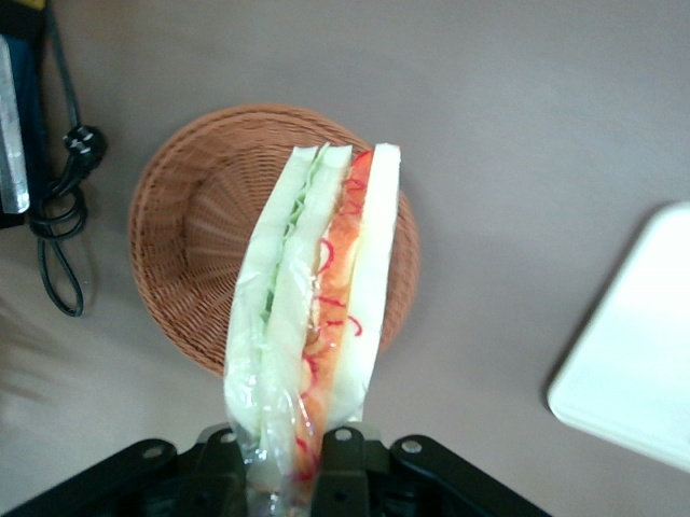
lens-to-basket at pixel 189,231 distance: 45.8 cm
d_depth(the surface at 516,312, the surface at 385,179): 29.6 cm
the tray at pixel 636,367 distance from lens: 45.9 cm
measured depth of the sandwich at pixel 314,324: 13.0 cm
depth to the surface at 8,171: 37.2 cm
the surface at 638,187 z-depth: 41.1 cm
distance camera to the surface at 58,463: 59.2 cm
the surface at 321,224/the surface at 583,81 closer to camera: The surface at 321,224
